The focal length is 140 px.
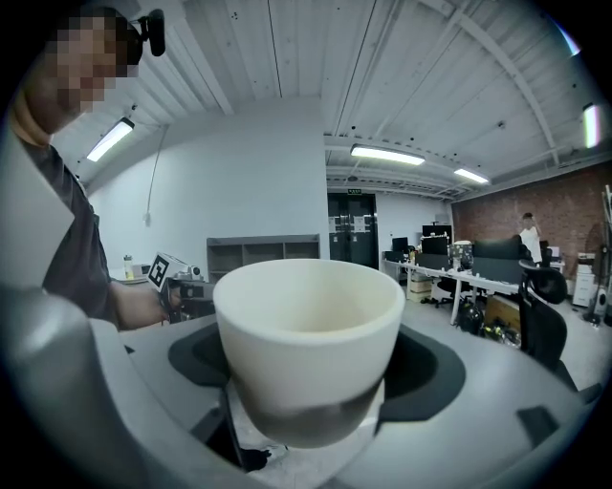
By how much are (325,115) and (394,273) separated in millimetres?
4223

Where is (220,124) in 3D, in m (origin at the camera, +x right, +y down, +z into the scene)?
(-0.968, -1.317, 1.164)

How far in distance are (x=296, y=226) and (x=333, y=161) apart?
7.301 feet

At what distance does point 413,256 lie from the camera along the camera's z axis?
104.46 inches

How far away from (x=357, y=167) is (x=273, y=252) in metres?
2.524

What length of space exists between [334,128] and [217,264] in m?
2.279

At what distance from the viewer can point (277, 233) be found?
1.176m

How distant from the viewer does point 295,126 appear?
3.918ft

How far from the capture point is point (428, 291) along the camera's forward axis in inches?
95.78

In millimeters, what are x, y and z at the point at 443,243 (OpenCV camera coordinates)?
(2185, -21, 1844)

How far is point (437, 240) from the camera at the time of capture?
1960 millimetres

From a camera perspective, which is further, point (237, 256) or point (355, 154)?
point (355, 154)

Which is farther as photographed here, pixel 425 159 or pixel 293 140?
pixel 425 159

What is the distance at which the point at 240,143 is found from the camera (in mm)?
1170

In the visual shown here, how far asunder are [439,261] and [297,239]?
2.367 metres

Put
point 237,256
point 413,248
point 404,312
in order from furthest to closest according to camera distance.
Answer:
point 413,248 > point 404,312 > point 237,256

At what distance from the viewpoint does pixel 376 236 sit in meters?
3.941

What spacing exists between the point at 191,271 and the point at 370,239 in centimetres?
427.4

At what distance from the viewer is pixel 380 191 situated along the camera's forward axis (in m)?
3.971

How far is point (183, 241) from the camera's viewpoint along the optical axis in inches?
45.09

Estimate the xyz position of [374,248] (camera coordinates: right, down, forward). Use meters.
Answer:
(1.917, 0.130, 3.999)

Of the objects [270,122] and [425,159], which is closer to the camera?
[270,122]

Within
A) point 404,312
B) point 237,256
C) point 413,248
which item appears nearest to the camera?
point 237,256
